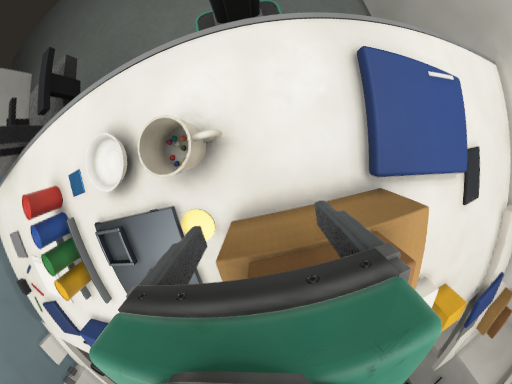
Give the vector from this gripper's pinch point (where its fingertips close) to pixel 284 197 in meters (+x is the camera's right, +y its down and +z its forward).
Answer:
(0.047, -0.023, 0.158)

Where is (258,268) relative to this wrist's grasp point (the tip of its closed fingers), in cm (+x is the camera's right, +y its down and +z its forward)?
(0.0, 4.7, 1.0)

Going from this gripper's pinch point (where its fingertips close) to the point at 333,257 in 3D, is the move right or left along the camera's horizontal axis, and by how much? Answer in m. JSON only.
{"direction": "right", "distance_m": 0.075}

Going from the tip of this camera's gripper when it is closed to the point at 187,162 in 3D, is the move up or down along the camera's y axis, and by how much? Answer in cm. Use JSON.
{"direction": "up", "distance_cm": 7.2}

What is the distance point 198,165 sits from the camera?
33.2cm

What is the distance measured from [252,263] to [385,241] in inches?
5.85

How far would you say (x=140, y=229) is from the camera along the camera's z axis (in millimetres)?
346

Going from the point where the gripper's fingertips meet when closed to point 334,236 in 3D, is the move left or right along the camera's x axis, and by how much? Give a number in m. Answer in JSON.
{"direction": "right", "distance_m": 0.053}

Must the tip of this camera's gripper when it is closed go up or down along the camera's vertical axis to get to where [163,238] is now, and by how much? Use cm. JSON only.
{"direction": "down", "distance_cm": 5.9}

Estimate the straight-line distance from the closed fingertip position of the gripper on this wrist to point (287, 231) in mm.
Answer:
84

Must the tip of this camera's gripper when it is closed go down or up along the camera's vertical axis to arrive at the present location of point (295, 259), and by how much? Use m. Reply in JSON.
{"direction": "down", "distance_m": 0.039}

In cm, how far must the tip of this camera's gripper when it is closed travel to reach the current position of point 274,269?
4.8

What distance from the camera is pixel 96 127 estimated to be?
317 millimetres

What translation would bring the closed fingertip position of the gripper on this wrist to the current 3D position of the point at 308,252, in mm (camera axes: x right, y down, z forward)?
(54, 34, 17)

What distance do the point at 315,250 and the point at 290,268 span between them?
39 mm

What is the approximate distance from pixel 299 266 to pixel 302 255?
0.066 feet

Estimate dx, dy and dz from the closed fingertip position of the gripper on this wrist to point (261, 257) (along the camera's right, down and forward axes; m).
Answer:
(0.003, 0.042, 0.029)

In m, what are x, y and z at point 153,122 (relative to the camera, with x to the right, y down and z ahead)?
(-0.146, -0.099, 0.240)

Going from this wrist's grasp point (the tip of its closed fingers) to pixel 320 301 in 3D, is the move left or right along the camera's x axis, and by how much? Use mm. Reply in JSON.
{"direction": "right", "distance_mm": 17}

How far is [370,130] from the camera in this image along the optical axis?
29.4 cm
